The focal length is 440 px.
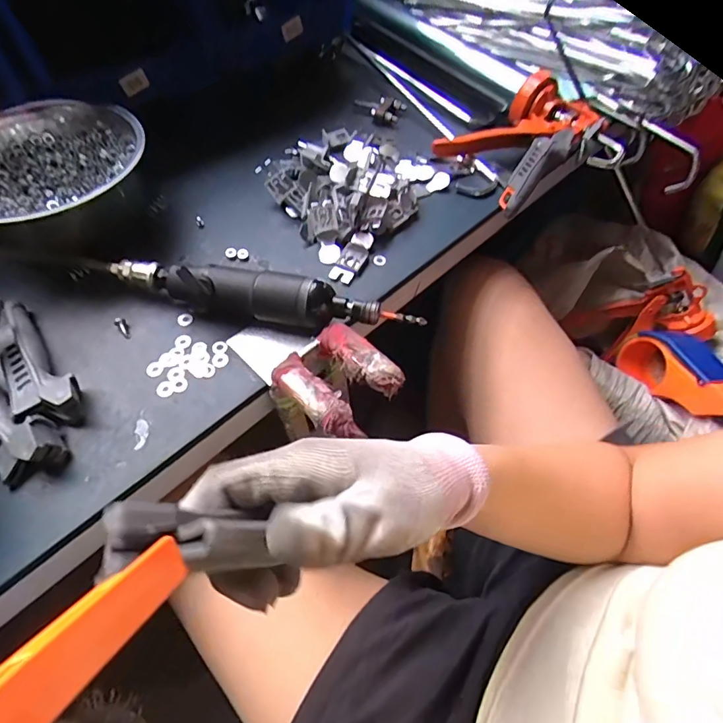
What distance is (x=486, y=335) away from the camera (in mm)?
543

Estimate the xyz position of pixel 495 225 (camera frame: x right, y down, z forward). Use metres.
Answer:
(0.147, -0.148, 0.478)

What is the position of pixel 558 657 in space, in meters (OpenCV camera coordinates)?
(0.126, 0.190, 0.281)

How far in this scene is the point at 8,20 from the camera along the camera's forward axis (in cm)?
40.8

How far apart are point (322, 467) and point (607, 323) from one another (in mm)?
621

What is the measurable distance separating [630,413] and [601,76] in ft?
1.50

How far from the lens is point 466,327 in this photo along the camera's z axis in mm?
539

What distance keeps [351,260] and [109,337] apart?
224 mm

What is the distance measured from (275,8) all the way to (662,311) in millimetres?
734

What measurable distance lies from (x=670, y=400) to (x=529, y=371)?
20.6 centimetres

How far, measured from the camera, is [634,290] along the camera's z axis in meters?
0.65

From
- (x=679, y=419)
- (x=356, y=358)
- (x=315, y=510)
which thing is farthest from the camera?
(x=679, y=419)

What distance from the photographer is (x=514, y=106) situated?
530 mm

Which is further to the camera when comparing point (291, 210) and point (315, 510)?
point (291, 210)

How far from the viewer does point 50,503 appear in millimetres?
293

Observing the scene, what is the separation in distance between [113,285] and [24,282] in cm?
7.9

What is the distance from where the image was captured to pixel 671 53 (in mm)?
566

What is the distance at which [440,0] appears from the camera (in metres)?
0.65

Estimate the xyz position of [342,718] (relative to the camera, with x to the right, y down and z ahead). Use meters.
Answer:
(-0.013, 0.241, 0.295)

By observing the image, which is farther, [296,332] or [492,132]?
[492,132]

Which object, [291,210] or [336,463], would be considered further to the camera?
[291,210]

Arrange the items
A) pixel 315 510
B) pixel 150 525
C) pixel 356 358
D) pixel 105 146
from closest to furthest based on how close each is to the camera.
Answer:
pixel 150 525
pixel 315 510
pixel 356 358
pixel 105 146

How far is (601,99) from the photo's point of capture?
0.58 m
